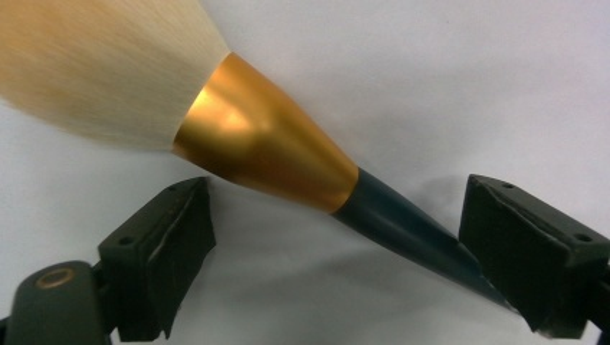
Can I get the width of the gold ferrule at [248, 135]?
23 millimetres
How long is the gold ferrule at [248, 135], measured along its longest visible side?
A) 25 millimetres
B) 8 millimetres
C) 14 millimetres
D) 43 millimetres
D
